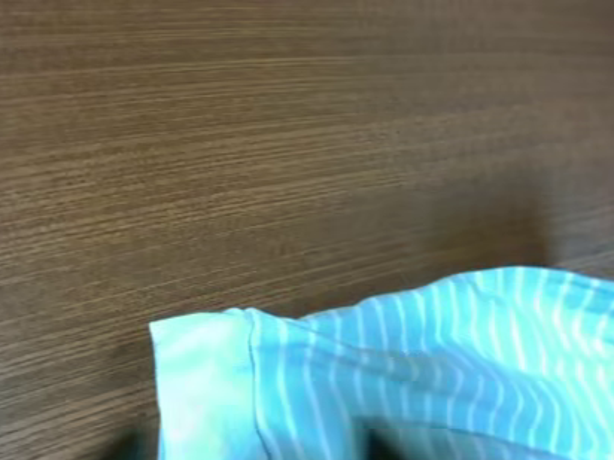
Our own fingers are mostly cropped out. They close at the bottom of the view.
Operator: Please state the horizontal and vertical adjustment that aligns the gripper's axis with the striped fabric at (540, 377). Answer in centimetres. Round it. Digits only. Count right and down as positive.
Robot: (12, 6)
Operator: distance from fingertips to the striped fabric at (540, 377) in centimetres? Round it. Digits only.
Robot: 16
